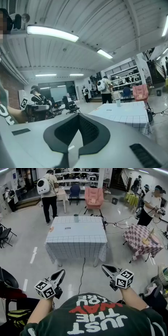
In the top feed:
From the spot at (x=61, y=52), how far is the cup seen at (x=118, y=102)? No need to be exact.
2.5 metres
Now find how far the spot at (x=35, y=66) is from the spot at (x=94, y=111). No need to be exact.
3.2 metres
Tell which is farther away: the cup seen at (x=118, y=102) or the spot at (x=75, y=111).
the spot at (x=75, y=111)
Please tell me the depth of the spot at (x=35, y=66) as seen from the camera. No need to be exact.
2.1 metres
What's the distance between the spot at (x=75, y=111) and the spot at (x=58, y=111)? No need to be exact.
1.6 metres
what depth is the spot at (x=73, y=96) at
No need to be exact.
5.6 metres
